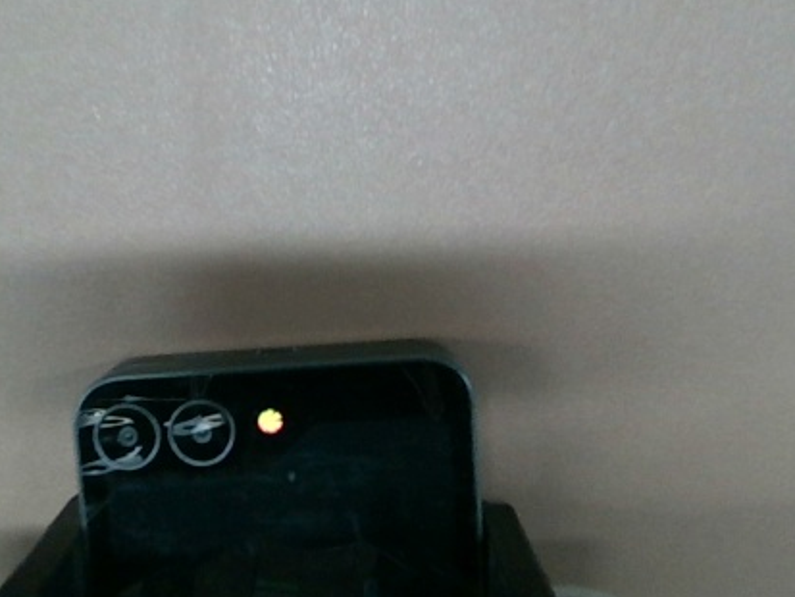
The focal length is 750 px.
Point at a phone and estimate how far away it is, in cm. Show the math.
Position in the image: (283, 513)
Edges: (86, 540), (480, 516)
Apparent size = sqrt((480 - 86)^2 + (540 - 516)^2) = 395 px
Real size ≈ 6.9 cm
Depth = focal length * real size / apparent size = 750 * 6.9 / 395 = 13.1 cm
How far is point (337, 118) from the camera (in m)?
0.142
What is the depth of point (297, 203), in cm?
14.3
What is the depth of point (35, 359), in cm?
14.5
